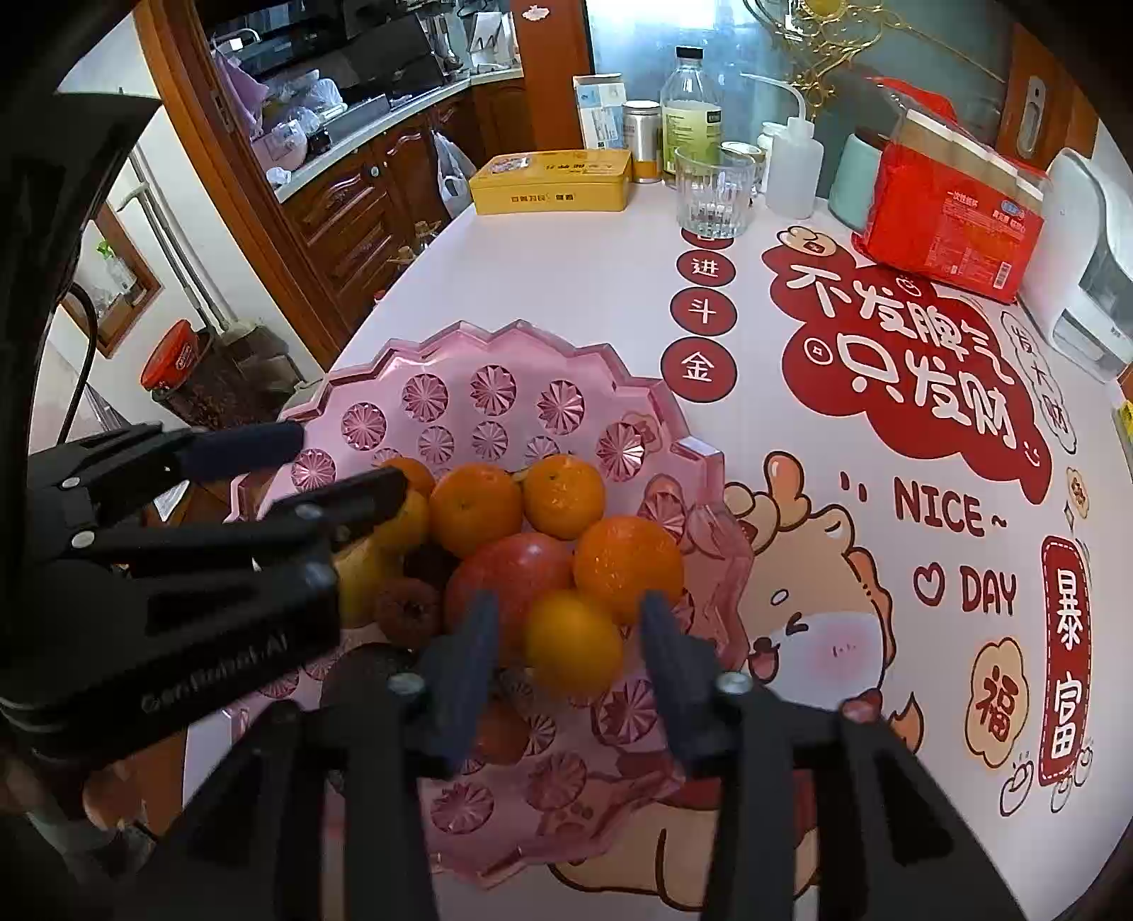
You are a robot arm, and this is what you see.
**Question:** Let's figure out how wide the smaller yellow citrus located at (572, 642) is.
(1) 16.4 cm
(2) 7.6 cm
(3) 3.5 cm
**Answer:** 3

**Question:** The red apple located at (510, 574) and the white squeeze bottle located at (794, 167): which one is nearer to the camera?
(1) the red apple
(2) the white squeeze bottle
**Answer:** 1

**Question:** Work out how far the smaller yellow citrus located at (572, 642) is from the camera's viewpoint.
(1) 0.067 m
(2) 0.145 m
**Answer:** 2

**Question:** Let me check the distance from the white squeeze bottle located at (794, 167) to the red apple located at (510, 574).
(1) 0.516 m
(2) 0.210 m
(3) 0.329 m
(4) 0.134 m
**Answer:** 1

